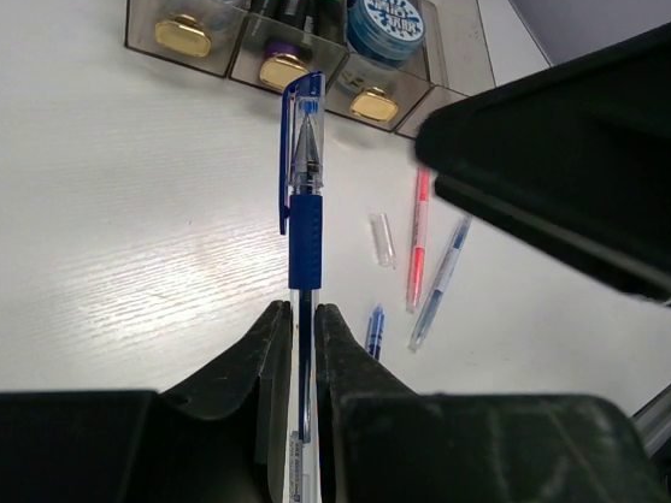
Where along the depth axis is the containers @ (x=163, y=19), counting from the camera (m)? That's 0.332 meters.
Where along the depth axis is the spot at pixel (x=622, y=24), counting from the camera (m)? That's 0.612 meters.
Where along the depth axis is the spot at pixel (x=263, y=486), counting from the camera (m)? That's 0.070 meters.
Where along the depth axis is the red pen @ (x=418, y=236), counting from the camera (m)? That's 0.397 meters.
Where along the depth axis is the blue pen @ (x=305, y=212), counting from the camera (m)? That's 0.140 meters.
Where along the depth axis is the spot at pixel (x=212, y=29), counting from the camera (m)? That's 0.340 meters.
